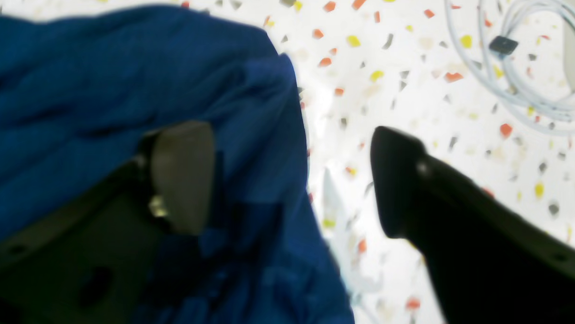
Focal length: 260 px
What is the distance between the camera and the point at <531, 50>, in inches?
8.9 inches.
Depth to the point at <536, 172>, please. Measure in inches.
8.7 inches.
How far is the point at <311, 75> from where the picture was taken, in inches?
8.2 inches.
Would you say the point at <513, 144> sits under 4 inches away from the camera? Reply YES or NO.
NO.
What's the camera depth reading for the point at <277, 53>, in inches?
8.1 inches.
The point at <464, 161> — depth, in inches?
8.5 inches.
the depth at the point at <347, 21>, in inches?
8.3 inches.
